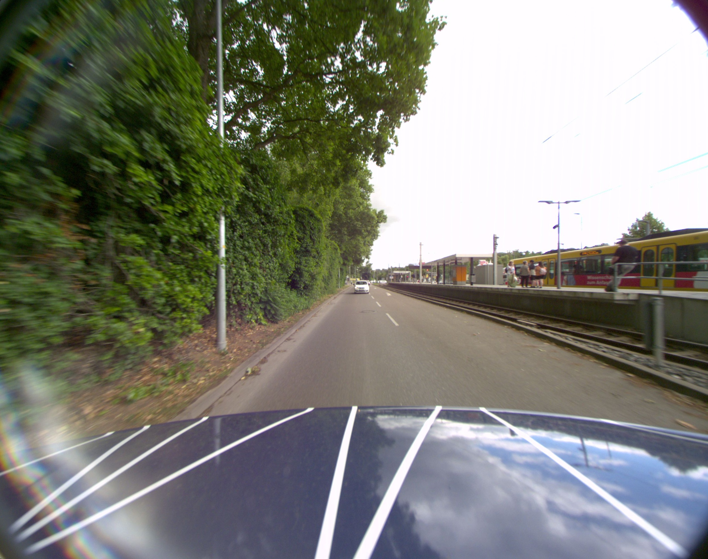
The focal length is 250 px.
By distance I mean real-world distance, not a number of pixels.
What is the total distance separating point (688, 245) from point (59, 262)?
764 inches

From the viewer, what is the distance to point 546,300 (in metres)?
10.2

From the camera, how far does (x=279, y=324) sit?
7.83m

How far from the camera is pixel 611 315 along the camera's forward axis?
8182 mm

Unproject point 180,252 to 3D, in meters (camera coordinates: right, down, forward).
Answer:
(-2.69, -0.46, 3.84)

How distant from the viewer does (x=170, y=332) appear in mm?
3772

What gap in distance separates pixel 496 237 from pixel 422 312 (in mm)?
23175

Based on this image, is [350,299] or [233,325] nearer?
[233,325]

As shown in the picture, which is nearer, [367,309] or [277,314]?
[277,314]

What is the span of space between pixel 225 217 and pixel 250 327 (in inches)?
119

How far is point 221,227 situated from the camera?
15.5 ft

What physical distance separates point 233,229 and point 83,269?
2.90 meters

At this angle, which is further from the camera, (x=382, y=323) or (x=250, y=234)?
(x=382, y=323)

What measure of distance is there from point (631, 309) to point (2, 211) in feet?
41.7

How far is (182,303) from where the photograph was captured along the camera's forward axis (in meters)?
3.72

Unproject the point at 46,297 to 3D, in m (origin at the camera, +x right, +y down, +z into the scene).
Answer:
(-2.97, 0.14, 2.39)

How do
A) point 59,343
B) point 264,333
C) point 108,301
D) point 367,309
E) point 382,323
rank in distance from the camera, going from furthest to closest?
point 367,309 > point 382,323 > point 264,333 > point 108,301 > point 59,343

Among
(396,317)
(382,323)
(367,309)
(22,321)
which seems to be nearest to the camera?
(22,321)

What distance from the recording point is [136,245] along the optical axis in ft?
10.6

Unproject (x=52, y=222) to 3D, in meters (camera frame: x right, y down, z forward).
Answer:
(-2.80, -0.55, 2.30)

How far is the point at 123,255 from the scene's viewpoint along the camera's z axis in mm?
2820

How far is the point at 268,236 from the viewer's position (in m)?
7.01

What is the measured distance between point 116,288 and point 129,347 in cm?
75
